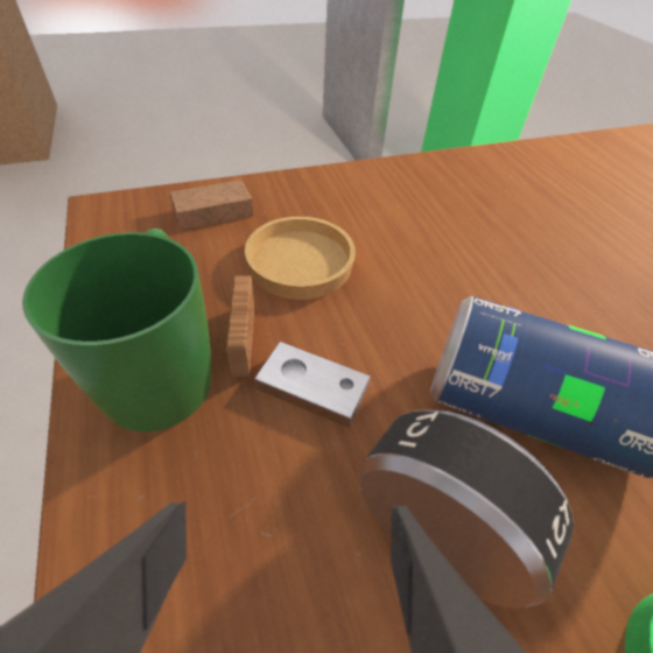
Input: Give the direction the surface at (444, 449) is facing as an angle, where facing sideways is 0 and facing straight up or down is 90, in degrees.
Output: 69
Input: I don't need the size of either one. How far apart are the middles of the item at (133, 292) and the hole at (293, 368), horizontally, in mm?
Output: 85
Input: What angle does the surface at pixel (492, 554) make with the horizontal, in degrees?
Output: 90
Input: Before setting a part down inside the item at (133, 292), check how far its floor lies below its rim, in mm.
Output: 83
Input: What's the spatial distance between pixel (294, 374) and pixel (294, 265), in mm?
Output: 109
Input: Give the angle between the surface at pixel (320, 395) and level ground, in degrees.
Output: 0
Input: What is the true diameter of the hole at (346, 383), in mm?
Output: 9
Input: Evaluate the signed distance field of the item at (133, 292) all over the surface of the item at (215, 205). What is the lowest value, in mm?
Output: 91
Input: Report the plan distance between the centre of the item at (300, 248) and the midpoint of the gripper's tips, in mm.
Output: 242
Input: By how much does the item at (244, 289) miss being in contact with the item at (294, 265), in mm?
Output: 17
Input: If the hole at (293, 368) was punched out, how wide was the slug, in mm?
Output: 16
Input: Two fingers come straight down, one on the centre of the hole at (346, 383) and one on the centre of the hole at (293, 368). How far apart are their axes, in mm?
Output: 34
